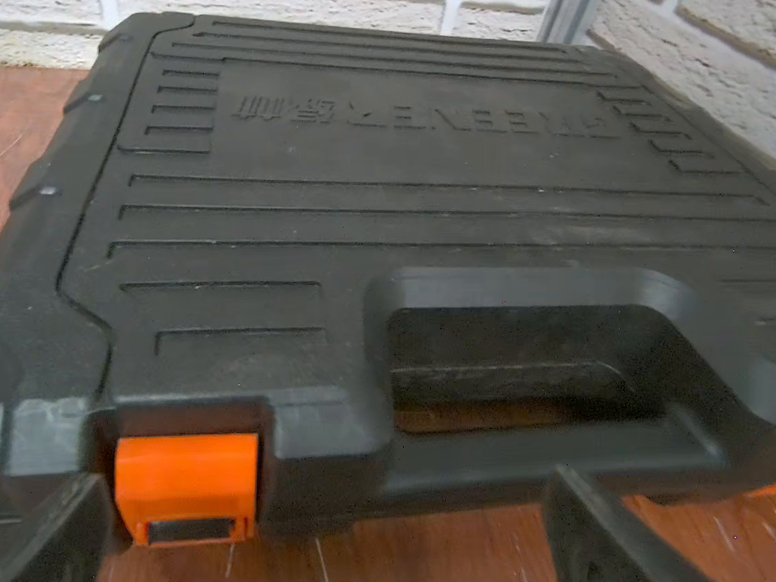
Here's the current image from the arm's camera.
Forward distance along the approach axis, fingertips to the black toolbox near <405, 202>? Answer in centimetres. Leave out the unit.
10.8

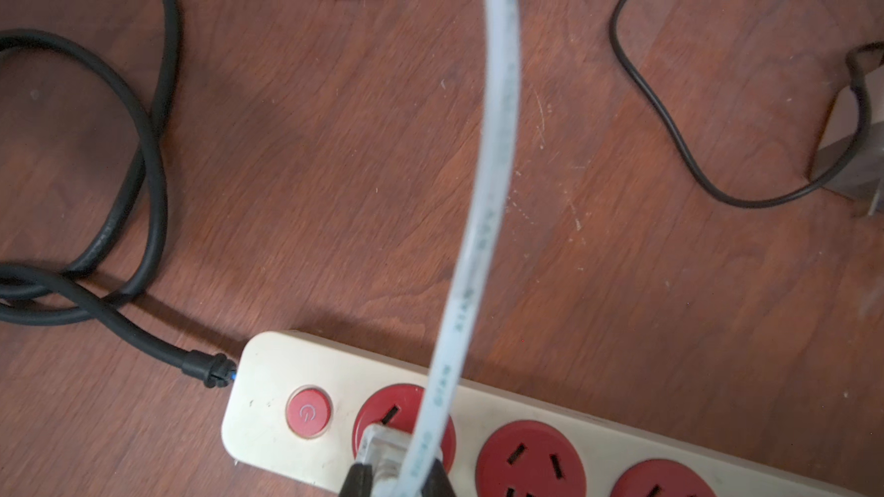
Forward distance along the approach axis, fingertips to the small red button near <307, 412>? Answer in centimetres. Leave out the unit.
2.5

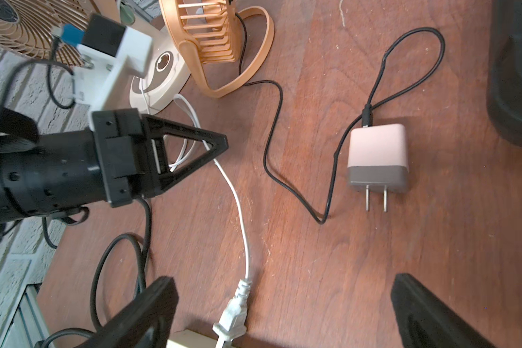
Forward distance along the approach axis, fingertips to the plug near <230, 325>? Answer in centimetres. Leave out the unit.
5.6

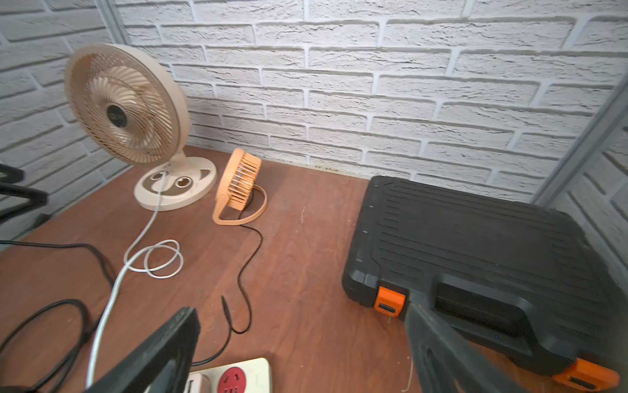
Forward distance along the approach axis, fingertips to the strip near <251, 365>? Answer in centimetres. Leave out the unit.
10.6

